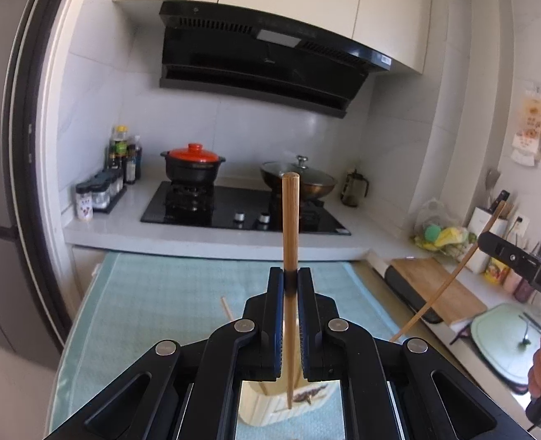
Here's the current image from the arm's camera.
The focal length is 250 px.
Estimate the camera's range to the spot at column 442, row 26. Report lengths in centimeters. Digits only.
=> 65.0
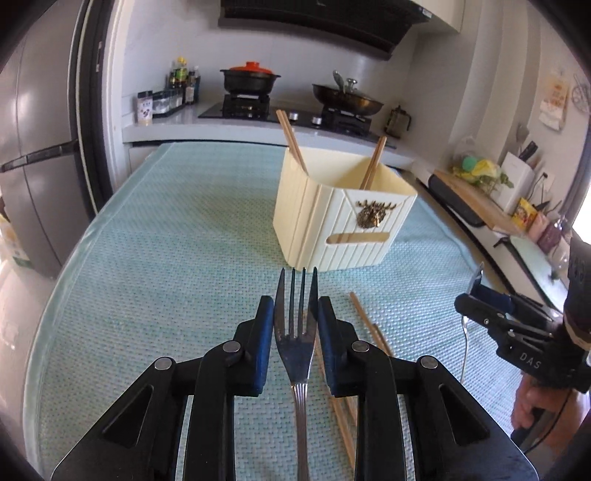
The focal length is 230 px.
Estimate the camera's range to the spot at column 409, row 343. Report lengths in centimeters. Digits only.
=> 23.3
